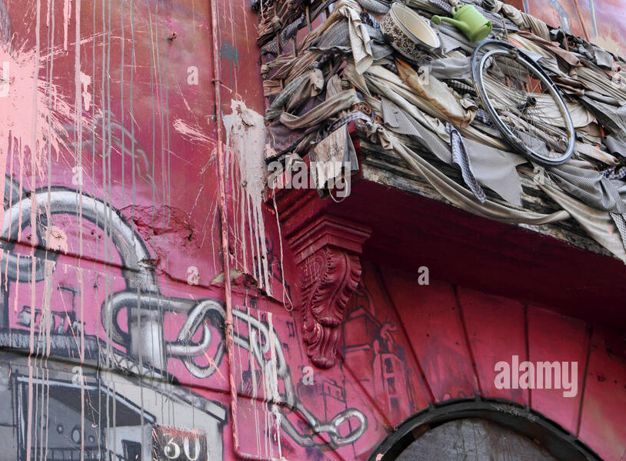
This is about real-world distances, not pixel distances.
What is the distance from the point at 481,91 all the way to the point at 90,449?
3.78m

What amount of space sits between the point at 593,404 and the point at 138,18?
4581 millimetres

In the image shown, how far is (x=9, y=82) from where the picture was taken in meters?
7.24

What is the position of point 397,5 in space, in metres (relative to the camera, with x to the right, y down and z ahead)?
(0.59, -1.58, 7.98)

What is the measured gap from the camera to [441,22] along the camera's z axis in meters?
8.50

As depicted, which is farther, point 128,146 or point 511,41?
point 511,41

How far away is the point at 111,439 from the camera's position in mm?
6500

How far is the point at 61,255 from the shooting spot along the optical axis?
6.86m

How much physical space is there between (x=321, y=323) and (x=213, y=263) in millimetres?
823

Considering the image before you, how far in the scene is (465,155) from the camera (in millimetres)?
7817

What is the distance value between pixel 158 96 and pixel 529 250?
2.90 meters

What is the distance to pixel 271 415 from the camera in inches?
284

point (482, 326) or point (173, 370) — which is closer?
point (173, 370)

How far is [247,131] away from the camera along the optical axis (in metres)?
8.16

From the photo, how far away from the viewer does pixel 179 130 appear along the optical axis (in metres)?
7.84

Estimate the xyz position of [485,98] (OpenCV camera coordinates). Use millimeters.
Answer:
(1242, -946, 8170)

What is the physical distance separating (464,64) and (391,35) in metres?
0.69

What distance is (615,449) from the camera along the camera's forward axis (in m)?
8.90

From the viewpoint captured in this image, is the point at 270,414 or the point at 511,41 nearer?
the point at 270,414

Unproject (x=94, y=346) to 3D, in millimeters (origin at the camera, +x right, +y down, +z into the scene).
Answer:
(-1287, 685, 6722)

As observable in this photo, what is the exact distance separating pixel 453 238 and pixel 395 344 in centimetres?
85
